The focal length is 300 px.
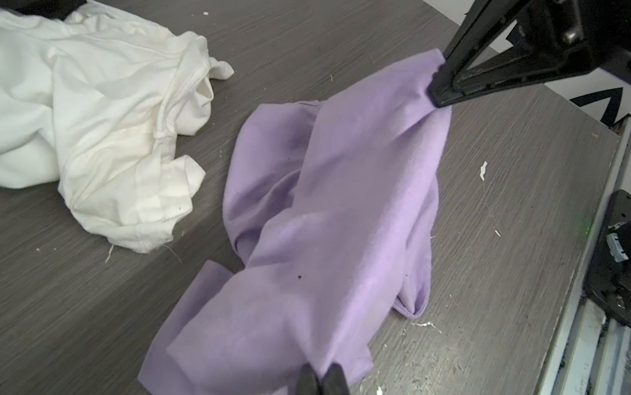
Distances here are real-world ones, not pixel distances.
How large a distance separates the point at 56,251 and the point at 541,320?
0.48 m

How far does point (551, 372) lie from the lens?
29.7 centimetres

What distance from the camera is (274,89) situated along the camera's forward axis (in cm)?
41.7

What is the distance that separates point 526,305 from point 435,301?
0.362 feet

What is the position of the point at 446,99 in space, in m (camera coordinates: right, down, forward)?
(0.079, -0.054, 0.184)

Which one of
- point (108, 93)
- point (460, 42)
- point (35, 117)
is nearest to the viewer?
point (460, 42)

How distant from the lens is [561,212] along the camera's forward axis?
40.7 centimetres

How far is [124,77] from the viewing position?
30.2 centimetres

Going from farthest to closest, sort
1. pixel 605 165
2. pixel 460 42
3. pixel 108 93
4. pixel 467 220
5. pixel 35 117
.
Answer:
pixel 605 165
pixel 467 220
pixel 108 93
pixel 35 117
pixel 460 42

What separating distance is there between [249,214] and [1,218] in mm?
217

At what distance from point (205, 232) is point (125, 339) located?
0.346 ft

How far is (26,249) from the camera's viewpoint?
0.860ft

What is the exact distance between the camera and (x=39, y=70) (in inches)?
10.05

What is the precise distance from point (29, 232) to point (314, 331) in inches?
12.10

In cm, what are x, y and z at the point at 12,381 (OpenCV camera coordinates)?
(-22.0, 12.5, 21.8)

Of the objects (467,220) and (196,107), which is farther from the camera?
(467,220)

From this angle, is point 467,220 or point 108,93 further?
point 467,220

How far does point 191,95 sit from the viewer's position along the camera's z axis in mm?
326

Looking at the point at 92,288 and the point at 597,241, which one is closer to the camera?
the point at 92,288

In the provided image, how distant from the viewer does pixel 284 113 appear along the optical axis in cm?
36.1

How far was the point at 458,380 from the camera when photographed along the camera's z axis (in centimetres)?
27.8

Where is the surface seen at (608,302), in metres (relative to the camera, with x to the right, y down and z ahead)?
(0.334, 0.113, 0.337)

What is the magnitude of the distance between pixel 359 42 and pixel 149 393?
0.51 m
